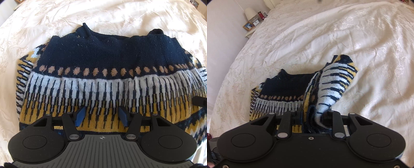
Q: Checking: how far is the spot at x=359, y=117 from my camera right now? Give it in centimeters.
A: 7.9
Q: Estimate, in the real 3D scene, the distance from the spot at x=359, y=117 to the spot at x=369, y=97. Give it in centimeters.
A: 16.0
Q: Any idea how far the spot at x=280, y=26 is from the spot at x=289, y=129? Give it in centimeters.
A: 74.3
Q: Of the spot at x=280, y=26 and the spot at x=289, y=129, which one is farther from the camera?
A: spot at x=280, y=26
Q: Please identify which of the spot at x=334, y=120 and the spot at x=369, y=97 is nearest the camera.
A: spot at x=334, y=120
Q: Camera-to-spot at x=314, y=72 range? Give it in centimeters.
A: 30.5
